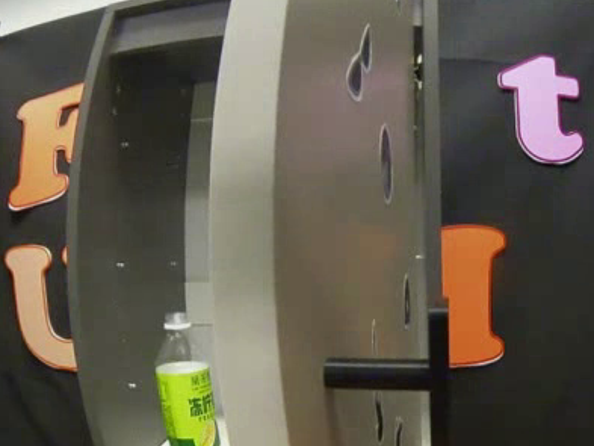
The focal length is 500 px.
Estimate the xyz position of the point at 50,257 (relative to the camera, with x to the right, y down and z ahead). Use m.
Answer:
(-0.539, 0.063, 0.945)

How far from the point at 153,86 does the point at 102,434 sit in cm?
49.1

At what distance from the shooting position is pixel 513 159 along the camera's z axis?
2.843 ft

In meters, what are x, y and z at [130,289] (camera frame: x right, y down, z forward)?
(-0.213, 0.086, 0.581)

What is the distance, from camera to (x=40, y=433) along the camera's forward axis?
2.920 ft

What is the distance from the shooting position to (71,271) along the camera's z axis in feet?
1.594

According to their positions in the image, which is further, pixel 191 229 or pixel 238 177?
pixel 191 229

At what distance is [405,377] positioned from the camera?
130 millimetres

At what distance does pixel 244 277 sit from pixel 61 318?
967 millimetres

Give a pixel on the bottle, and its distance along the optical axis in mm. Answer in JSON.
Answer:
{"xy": [189, 399], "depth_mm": 482}

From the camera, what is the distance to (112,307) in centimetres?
54.0

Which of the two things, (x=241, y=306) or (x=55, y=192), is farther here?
(x=55, y=192)

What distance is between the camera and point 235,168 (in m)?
0.117

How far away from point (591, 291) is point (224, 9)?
839mm

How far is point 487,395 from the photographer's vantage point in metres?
0.815

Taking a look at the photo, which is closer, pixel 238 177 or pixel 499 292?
pixel 238 177

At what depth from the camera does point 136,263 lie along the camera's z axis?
1.975ft

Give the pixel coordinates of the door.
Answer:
[312, 182]

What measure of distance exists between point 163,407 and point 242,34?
1.575 ft
